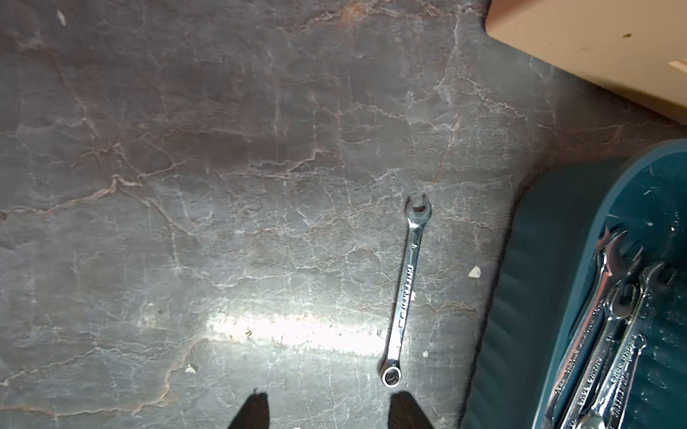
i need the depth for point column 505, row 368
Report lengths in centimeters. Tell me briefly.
Point column 505, row 368 has a depth from the camera of 19.0cm.
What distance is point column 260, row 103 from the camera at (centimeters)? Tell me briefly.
Measured from the camera, point column 260, row 103 is 17.2cm away.
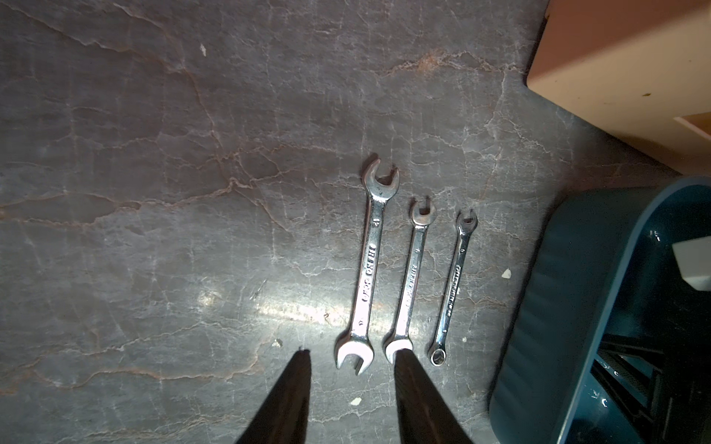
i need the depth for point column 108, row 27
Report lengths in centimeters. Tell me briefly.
Point column 108, row 27 has a depth from the camera of 13.6cm.
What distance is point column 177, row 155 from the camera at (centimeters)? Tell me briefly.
Measured from the camera, point column 177, row 155 is 15.1cm away.
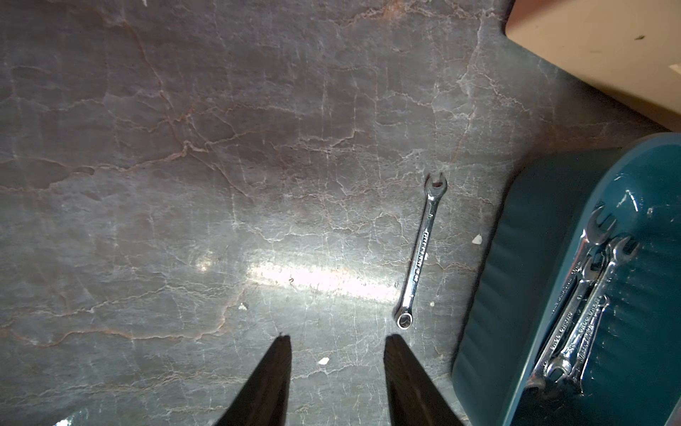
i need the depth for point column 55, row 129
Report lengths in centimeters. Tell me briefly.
Point column 55, row 129 has a depth from the camera of 13.4cm.
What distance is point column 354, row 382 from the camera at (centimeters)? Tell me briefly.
Measured from the camera, point column 354, row 382 is 20.9cm away.
